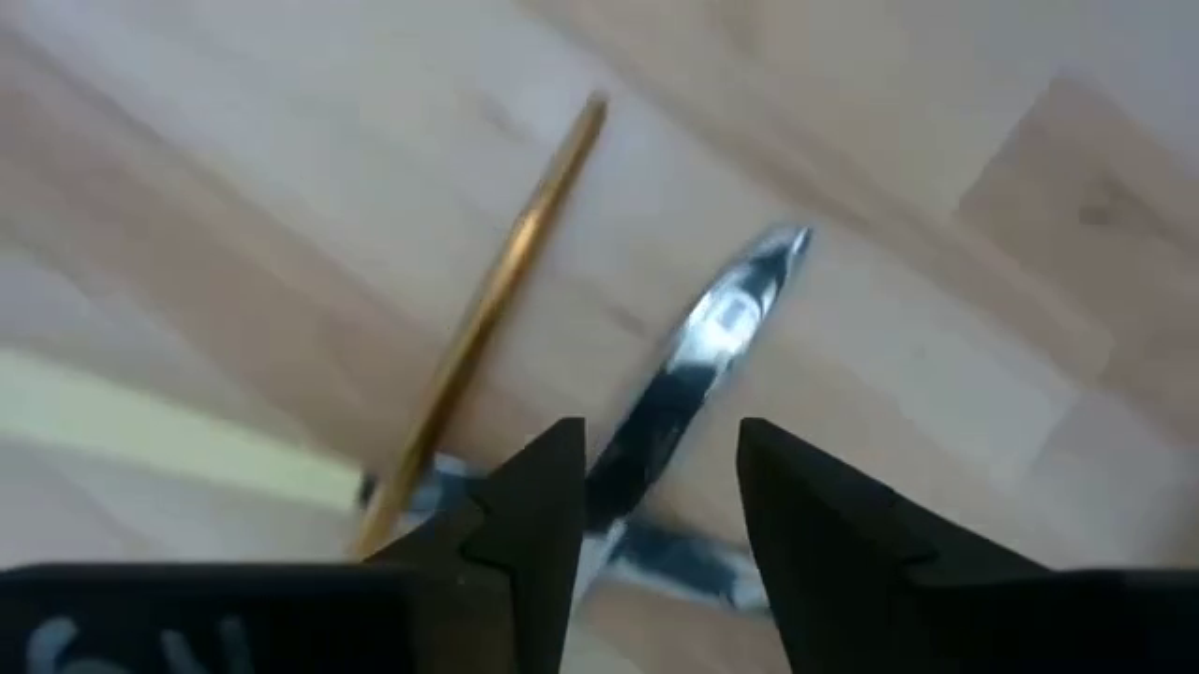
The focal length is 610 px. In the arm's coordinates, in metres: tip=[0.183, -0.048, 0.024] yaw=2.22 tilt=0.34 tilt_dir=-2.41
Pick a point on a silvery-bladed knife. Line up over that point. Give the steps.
Silvery-bladed knife: pixel (697, 356)
Where the gripper would land: (659, 413)
Gap right in the image ≈ 0.009 m
Gap up in the image ≈ 0.013 m
Image right, in the arm's axes = (cos(yaw), sin(yaw)) = (cos(2.22), sin(2.22)) = (-0.605, 0.797)
Image up, in the arm's axes = (-sin(yaw), cos(yaw)) = (-0.797, -0.605)
Move = gap right × image right + gap up × image up = 0.009 × (-0.605, 0.797) + 0.013 × (-0.797, -0.605) = (-0.016, -0.001) m
Goal = tip + move = (0.183, -0.048) + (-0.016, -0.001) = (0.167, -0.049) m
Distance to move = √((-0.016)² + (-0.001)²) = 0.016 m
Lined up to begin with (within 0.02 m)? 0.016 < 0.02, so yes
